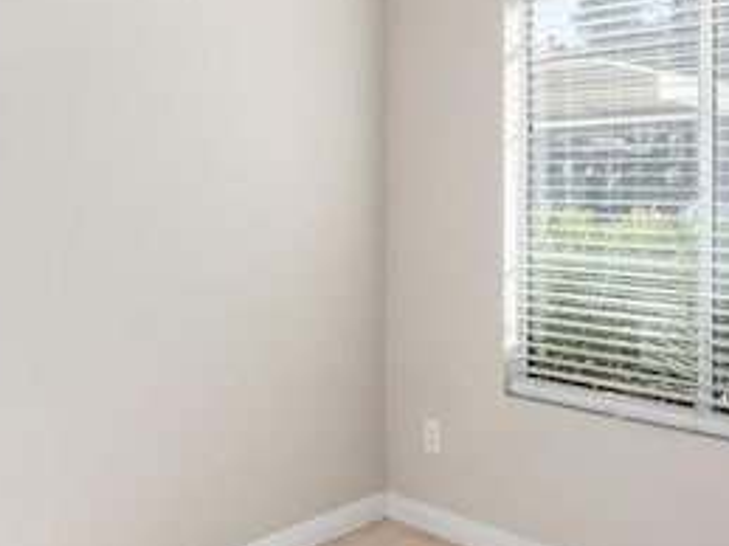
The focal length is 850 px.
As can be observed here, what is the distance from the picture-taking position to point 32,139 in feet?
8.40

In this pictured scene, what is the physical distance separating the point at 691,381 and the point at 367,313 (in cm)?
136

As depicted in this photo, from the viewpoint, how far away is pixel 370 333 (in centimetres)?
350

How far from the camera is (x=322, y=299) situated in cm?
334

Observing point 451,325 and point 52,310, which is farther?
point 451,325

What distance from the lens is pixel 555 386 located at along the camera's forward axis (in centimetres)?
297

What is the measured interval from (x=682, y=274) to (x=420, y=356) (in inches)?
46.6

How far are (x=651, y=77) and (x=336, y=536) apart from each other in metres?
2.09

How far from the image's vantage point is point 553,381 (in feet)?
9.77

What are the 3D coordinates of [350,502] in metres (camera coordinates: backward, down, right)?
(-3.50, 0.88, -0.03)

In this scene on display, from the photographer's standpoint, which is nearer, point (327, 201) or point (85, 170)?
point (85, 170)

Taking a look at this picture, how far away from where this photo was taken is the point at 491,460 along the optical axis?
316cm

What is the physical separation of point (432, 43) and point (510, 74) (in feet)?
1.31

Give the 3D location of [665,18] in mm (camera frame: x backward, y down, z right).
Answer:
(-2488, -801, 948)

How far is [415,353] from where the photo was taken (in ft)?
11.2

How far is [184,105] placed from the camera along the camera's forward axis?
2875 mm

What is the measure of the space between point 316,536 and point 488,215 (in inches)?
54.0

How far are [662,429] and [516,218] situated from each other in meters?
0.89

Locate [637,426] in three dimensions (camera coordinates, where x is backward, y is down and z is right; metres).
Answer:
(-2.68, 0.49, 0.88)

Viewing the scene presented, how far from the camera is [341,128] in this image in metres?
3.31

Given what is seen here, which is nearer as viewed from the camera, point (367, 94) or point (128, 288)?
point (128, 288)
